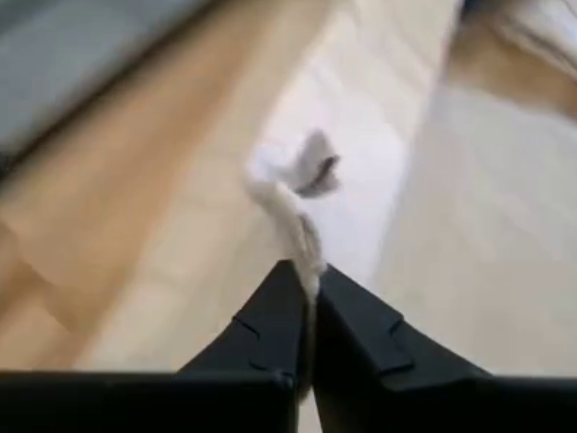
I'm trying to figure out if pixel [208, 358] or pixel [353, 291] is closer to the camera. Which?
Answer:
Of pixel [208, 358] and pixel [353, 291], the camera is closer to pixel [208, 358].
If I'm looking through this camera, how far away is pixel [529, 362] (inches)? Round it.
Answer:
The camera is separated from pixel [529, 362] by 15 inches.
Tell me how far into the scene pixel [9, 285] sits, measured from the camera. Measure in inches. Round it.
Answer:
Measured from the camera, pixel [9, 285] is 14 inches away.
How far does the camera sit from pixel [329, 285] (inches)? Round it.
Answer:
Looking through the camera, pixel [329, 285] is about 4 inches away.
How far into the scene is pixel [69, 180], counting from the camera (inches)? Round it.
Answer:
The range from the camera to pixel [69, 180] is 17 inches.
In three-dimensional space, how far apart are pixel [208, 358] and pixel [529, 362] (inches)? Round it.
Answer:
The distance separating pixel [208, 358] and pixel [529, 362] is roughly 16 inches.
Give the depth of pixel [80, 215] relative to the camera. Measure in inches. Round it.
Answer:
From the lens, pixel [80, 215] is about 16 inches away.
